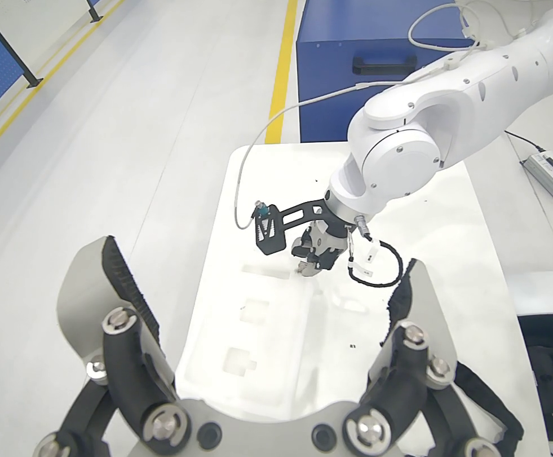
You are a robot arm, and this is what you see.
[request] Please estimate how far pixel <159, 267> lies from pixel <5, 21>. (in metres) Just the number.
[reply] 3.1
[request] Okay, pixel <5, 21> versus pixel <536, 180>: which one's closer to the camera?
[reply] pixel <536, 180>
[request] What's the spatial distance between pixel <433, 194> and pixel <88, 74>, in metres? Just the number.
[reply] 3.2
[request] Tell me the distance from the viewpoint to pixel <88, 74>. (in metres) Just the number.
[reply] 2.5
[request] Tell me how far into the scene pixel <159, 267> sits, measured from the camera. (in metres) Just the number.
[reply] 1.3
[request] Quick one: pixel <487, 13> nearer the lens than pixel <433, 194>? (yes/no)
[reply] no
